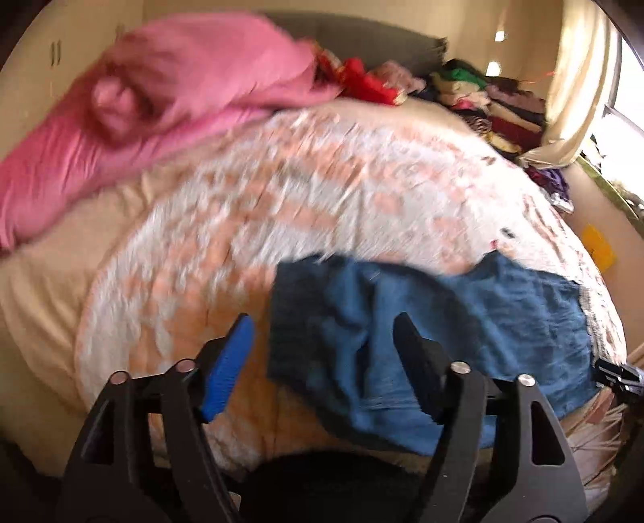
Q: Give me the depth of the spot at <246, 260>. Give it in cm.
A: Somewhere near 23.7 centimetres.
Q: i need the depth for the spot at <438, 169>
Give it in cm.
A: Looks like 46.0 centimetres.
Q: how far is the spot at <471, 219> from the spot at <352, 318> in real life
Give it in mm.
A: Around 311 millimetres, point to point.
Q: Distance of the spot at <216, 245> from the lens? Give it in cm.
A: Roughly 24.8 centimetres.
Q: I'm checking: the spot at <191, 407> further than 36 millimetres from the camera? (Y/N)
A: Y.
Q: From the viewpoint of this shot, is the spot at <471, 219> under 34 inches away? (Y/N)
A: Y.
